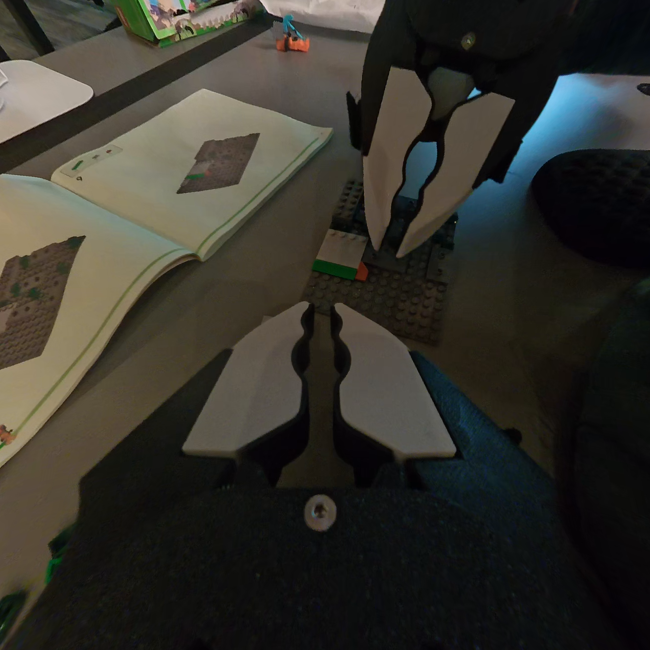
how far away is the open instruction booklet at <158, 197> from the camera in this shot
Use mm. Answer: about 234 mm
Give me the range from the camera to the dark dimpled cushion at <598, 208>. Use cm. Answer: about 21.3 cm
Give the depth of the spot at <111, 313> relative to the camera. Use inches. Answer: about 6.6 in
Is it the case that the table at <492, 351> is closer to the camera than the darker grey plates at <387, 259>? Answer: yes
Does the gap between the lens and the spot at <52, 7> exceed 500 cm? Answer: no
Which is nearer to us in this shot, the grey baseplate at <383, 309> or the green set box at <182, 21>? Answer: the grey baseplate
